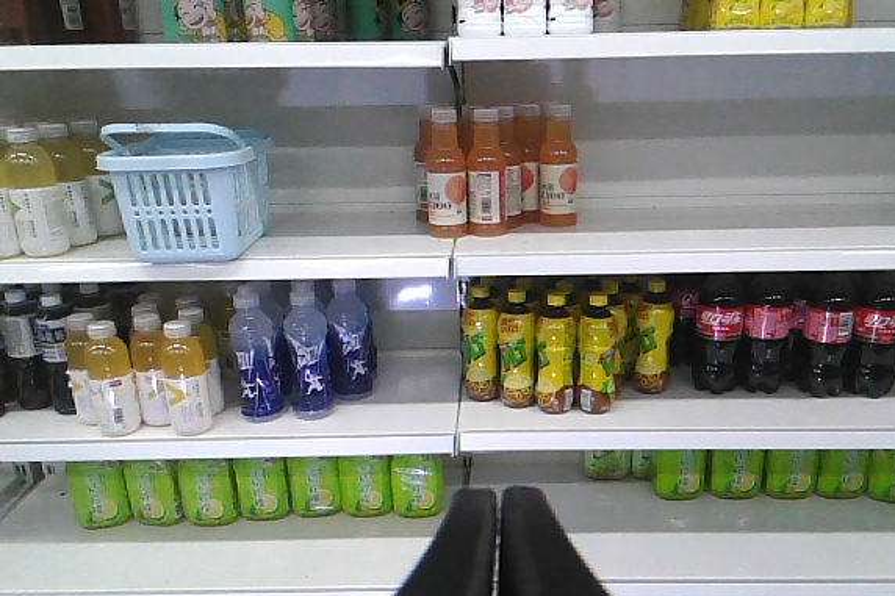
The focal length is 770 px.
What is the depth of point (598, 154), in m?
1.450
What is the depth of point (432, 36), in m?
1.360
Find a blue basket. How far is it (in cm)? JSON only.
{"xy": [182, 194], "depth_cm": 108.3}
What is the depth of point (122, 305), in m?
1.336
